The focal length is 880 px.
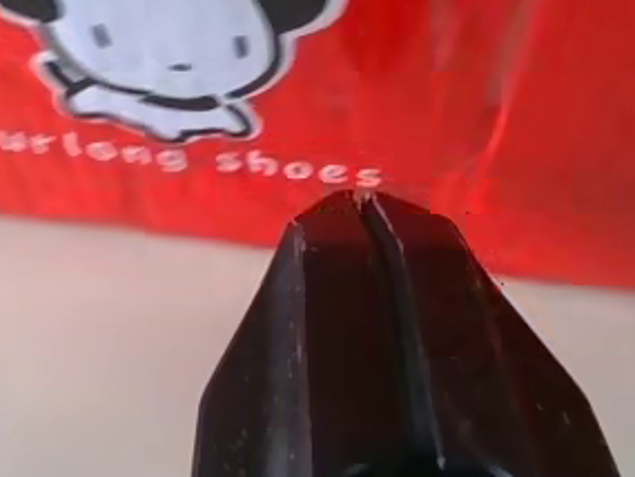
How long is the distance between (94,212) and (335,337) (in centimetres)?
7.7

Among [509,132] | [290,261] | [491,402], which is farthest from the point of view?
[509,132]

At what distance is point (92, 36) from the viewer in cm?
10.1

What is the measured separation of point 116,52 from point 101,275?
4.3cm

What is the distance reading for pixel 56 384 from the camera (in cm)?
12.5

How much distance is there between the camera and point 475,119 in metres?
0.107

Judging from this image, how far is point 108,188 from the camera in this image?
129mm

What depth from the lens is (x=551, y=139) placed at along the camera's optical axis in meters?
0.109

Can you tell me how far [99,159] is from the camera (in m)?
0.123

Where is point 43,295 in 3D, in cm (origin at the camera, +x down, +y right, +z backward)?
(0.9, -4.1, -13.3)

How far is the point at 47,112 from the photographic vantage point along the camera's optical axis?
0.115 m

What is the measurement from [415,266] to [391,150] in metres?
0.038

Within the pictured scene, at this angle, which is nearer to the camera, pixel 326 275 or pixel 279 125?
pixel 326 275

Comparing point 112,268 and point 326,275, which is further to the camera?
point 112,268

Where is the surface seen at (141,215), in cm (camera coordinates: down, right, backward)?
(-0.4, -2.7, -13.5)

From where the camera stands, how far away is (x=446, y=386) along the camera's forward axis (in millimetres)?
65

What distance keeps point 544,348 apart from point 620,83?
0.137ft

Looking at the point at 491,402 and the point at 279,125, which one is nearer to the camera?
the point at 491,402

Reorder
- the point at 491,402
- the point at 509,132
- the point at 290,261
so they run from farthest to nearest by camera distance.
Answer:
1. the point at 509,132
2. the point at 290,261
3. the point at 491,402

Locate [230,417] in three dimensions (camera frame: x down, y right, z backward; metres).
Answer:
(0.013, -0.007, -0.067)

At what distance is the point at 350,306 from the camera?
7.3 cm

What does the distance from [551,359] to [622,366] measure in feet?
0.226
